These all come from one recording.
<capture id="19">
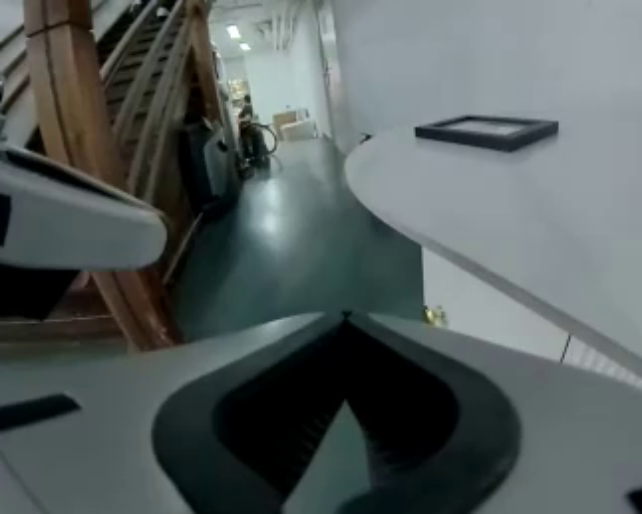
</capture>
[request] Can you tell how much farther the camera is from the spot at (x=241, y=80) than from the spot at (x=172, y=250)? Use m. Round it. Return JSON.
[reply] {"estimate_m": 2.1}
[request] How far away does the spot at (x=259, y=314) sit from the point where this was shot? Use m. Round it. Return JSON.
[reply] {"estimate_m": 1.3}
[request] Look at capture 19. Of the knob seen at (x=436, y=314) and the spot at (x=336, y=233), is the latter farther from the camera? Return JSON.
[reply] {"estimate": true}
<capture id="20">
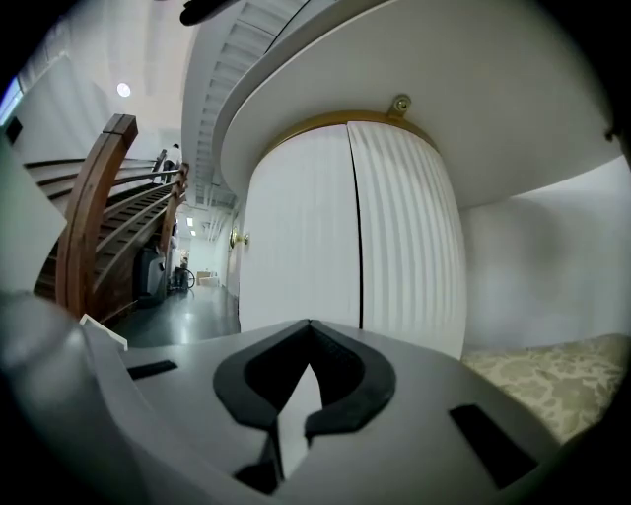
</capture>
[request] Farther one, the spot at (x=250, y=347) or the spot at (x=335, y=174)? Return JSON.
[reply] {"estimate": "spot at (x=335, y=174)"}
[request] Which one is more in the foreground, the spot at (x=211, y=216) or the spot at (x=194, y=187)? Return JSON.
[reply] {"estimate": "spot at (x=194, y=187)"}
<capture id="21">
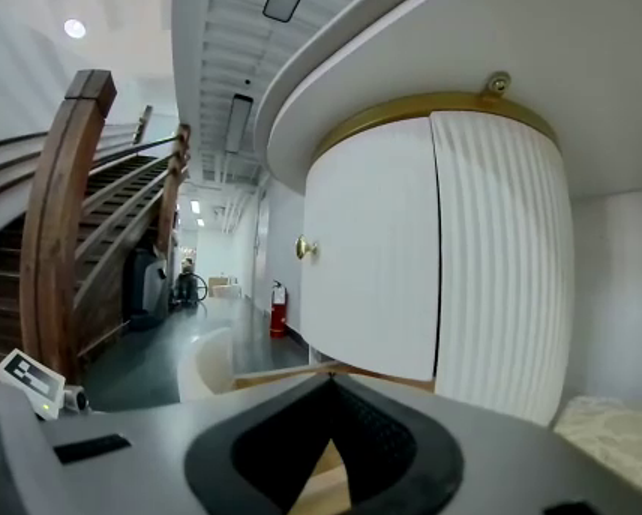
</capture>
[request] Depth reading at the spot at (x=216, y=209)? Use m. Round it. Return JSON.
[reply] {"estimate_m": 4.0}
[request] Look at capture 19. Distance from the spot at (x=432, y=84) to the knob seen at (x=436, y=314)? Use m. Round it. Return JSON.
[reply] {"estimate_m": 1.1}
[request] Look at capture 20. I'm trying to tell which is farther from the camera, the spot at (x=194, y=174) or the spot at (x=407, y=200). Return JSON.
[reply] {"estimate": "spot at (x=194, y=174)"}
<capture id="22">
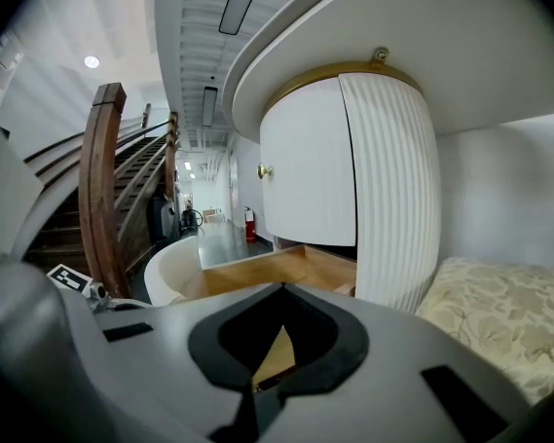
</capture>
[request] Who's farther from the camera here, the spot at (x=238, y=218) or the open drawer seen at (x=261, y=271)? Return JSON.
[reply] {"estimate": "spot at (x=238, y=218)"}
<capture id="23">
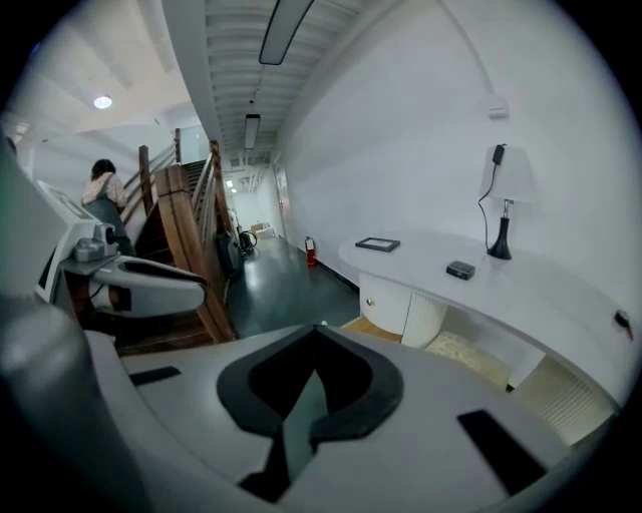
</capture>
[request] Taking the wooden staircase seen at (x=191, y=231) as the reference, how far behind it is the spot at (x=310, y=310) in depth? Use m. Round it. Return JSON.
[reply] {"estimate_m": 0.7}
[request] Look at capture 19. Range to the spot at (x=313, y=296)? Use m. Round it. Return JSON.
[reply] {"estimate_m": 1.3}
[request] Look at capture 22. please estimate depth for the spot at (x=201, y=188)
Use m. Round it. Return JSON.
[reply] {"estimate_m": 3.8}
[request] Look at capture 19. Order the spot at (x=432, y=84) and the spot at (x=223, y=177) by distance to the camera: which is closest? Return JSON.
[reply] {"estimate": "spot at (x=432, y=84)"}
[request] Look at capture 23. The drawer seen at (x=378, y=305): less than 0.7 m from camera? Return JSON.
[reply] {"estimate": true}
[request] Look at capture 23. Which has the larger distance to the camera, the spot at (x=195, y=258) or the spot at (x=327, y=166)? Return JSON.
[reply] {"estimate": "spot at (x=327, y=166)"}
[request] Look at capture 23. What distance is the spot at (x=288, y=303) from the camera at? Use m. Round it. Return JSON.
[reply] {"estimate_m": 1.5}
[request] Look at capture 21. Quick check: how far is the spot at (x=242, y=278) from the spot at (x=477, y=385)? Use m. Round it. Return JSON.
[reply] {"estimate_m": 4.1}
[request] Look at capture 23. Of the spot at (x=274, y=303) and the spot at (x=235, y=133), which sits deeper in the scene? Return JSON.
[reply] {"estimate": "spot at (x=235, y=133)"}
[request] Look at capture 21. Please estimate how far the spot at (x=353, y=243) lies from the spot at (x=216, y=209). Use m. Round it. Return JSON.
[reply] {"estimate_m": 4.3}
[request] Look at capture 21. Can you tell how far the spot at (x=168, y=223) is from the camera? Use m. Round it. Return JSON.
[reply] {"estimate_m": 2.4}
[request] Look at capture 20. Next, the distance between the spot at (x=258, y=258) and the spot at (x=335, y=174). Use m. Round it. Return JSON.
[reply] {"estimate_m": 0.1}
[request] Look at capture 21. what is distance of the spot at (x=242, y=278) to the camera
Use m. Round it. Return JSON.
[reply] {"estimate_m": 4.0}
